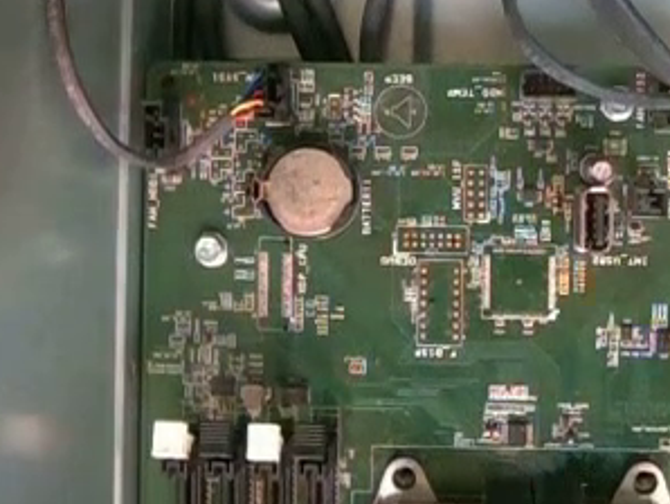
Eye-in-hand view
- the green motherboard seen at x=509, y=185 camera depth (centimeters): 20.4
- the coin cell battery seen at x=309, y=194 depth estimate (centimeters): 20.6
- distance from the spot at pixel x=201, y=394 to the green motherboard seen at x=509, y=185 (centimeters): 8.7
